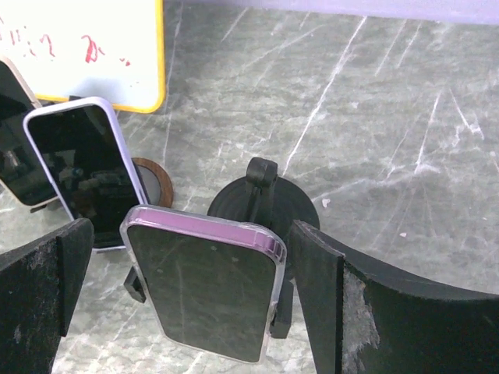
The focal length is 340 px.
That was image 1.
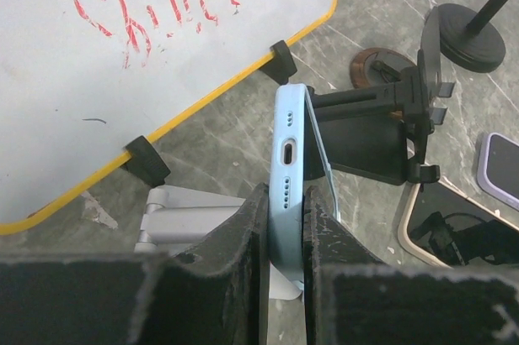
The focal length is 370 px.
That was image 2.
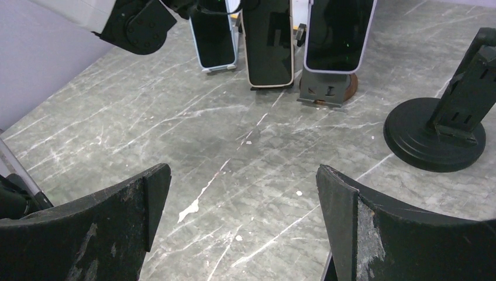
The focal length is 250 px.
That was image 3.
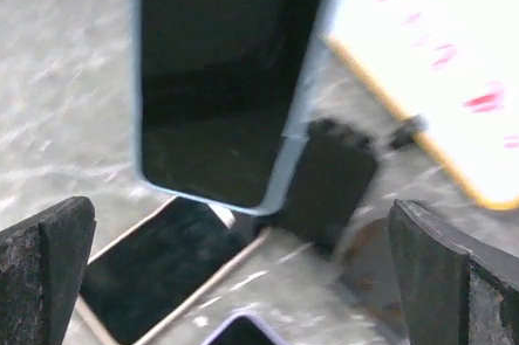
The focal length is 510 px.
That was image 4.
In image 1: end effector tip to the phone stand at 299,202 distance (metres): 0.210
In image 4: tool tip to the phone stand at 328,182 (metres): 0.244
